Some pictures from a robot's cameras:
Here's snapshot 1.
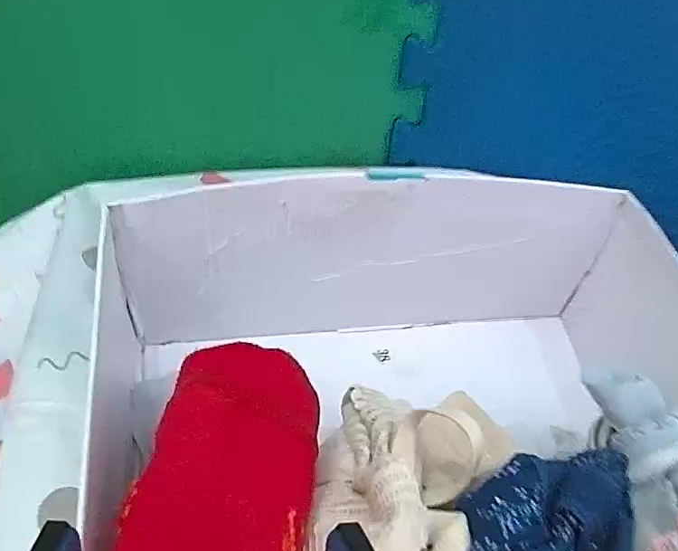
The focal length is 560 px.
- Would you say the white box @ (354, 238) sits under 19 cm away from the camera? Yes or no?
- no
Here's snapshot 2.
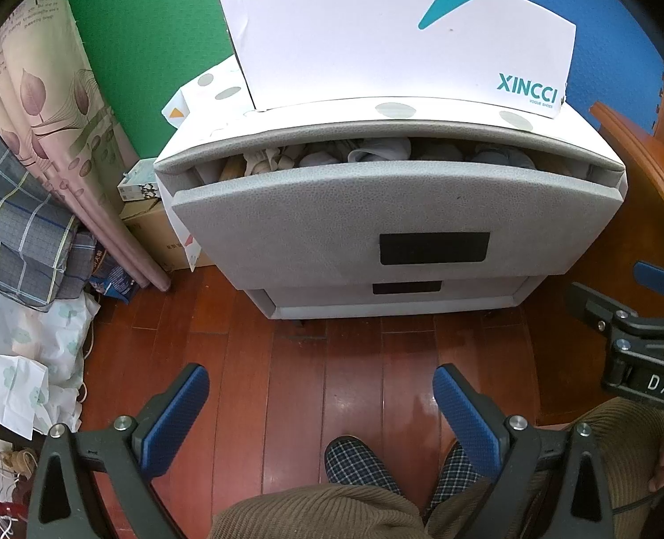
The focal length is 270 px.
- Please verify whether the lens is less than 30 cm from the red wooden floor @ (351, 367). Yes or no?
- no
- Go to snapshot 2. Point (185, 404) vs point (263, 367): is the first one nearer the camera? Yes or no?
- yes
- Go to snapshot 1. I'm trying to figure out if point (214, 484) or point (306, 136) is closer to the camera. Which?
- point (214, 484)
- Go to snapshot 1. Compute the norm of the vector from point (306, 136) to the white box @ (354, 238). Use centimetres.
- ~18.3 cm
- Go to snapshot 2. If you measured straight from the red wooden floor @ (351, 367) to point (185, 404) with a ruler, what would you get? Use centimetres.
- ~48.9 cm
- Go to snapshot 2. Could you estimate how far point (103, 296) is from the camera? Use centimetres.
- ~72.9 cm
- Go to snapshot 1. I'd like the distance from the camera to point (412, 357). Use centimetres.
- ~33.2 cm
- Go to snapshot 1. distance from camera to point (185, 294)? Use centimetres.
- ~28.9 cm
